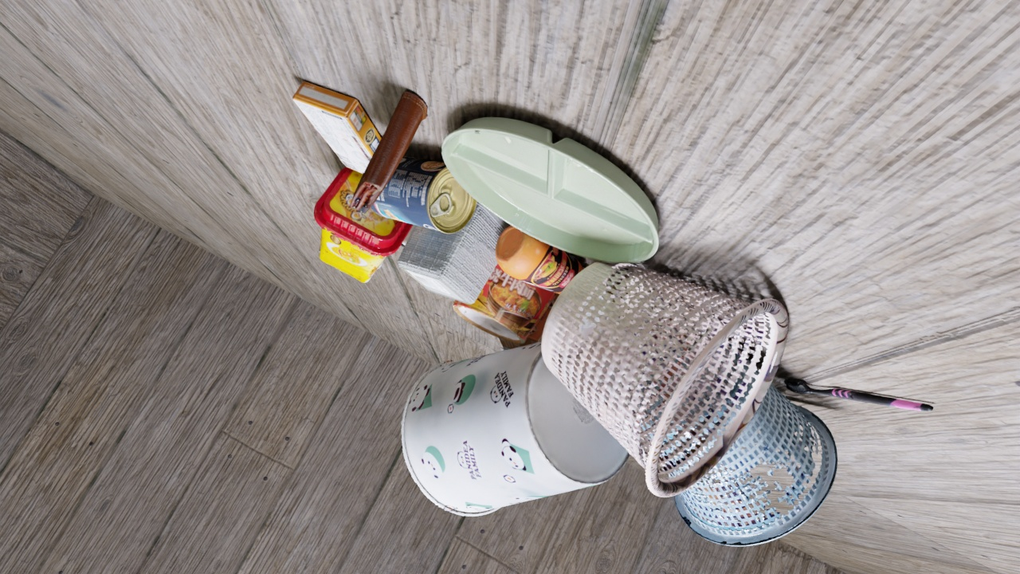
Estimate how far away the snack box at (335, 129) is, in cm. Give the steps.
Edges: (303, 81), (368, 163)
Real size ≈ 12.1 cm
Apparent size = √((368 − 303)² + (163 − 81)²) = 105 px
Focal length ≈ 730 px
Distance from the camera = focal length × real size / apparent size = 730 × 12.1 / 105 = 84.1 cm
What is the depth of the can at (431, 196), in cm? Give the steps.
Edges: (387, 183), (476, 206)
Real size ≈ 10.3 cm
Apparent size = √((476 − 387)² + (206 − 183)²) = 92 px
Distance from the camera = focal length × real size / apparent size = 730 × 10.3 / 92 = 81.7 cm
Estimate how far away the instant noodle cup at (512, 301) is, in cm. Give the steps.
Edges: (455, 301), (539, 339)
Real size ≈ 12.4 cm
Apparent size = √((539 − 455)² + (339 − 301)²) = 92 px
Distance from the camera = focal length × real size / apparent size = 730 × 12.4 / 92 = 98.4 cm
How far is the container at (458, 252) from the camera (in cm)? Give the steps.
Edges: (480, 205), (436, 294)
Real size ≈ 11.8 cm
Apparent size = √((480 − 436)² + (294 − 205)²) = 99 px
Distance from the camera = focal length × real size / apparent size = 730 × 11.8 / 99 = 87.0 cm
